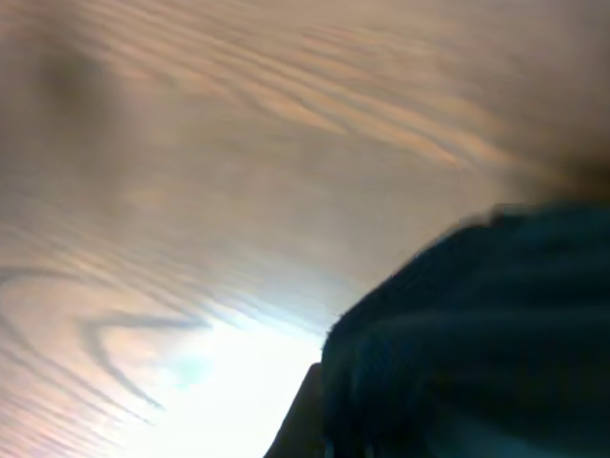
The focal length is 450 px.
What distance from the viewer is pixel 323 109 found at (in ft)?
1.223

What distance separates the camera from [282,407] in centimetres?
34.5

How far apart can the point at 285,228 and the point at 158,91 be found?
0.560 ft

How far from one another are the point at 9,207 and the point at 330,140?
29.4 centimetres

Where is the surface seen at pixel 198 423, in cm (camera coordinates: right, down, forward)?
(-8.2, 15.1, 35.8)

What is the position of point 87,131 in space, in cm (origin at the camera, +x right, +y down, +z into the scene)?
(-19.2, -8.6, 41.8)

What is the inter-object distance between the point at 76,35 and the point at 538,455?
52.2 cm

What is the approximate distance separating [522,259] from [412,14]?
21.7cm

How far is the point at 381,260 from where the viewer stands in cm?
34.4

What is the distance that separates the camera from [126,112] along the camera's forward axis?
413 millimetres

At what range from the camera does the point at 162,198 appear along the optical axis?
1.287ft

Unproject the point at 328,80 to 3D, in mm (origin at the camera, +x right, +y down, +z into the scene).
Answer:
(20, -123, 375)

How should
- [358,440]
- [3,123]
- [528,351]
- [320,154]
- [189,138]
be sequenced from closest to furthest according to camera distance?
[358,440], [528,351], [320,154], [189,138], [3,123]

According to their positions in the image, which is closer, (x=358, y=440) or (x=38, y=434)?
(x=358, y=440)

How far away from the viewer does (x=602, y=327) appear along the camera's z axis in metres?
0.308

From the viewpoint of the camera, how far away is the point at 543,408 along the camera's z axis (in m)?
0.307

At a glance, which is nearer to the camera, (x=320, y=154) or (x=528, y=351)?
(x=528, y=351)

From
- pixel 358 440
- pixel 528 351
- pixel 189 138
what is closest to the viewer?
pixel 358 440

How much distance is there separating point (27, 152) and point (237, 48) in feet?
0.701

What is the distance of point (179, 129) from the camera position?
399mm

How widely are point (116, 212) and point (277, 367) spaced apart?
19.0 centimetres

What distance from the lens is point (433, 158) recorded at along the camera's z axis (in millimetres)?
347

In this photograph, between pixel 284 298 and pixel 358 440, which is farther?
pixel 284 298
